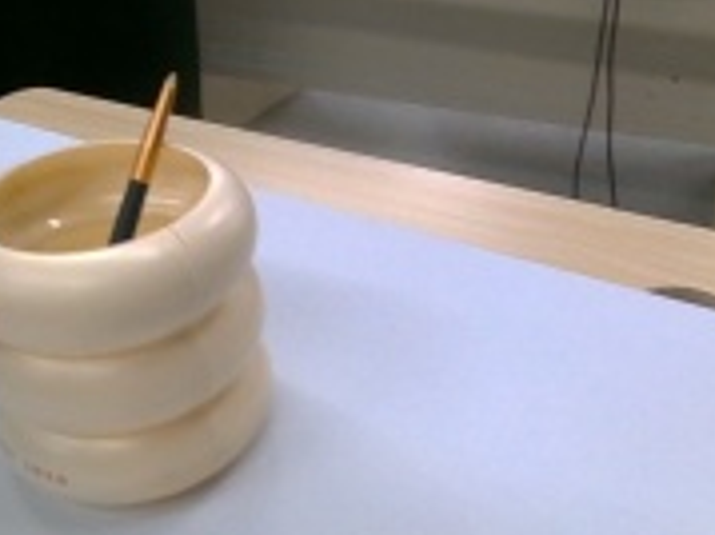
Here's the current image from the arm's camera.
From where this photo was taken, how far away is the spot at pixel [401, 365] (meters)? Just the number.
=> 0.351
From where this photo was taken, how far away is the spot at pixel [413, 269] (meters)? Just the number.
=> 0.410
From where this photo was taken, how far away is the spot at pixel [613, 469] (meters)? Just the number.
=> 0.303
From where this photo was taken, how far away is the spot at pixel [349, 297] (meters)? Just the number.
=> 0.393
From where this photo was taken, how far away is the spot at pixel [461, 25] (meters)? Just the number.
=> 1.552
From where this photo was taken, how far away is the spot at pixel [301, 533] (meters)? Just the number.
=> 0.282
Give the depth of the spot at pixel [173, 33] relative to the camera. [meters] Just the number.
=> 1.424
